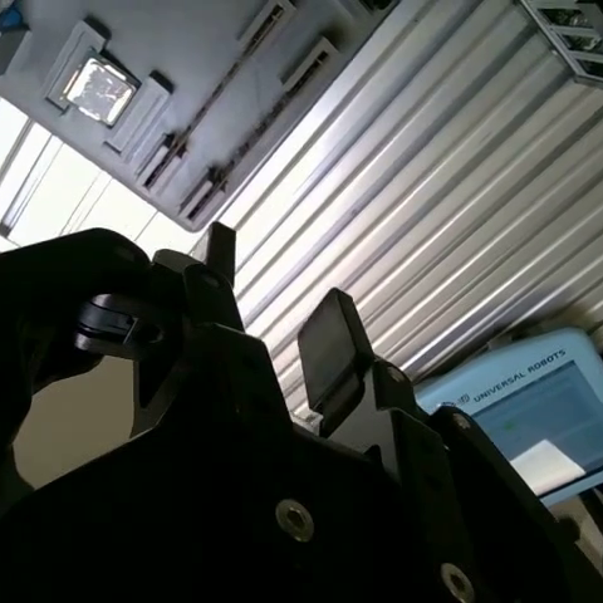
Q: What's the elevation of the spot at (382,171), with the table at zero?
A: 0.0 cm
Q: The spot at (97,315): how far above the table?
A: 26.3 cm
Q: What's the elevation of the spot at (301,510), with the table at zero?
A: 30.7 cm
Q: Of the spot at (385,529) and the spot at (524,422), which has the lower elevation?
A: The spot at (524,422)
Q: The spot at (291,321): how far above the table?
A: 0.0 cm
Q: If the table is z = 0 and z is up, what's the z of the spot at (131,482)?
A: 30.4 cm
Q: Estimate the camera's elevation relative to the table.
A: 34.8 cm
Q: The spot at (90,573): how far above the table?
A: 31.7 cm
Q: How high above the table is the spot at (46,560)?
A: 31.7 cm
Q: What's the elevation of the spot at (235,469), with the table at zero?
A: 30.2 cm
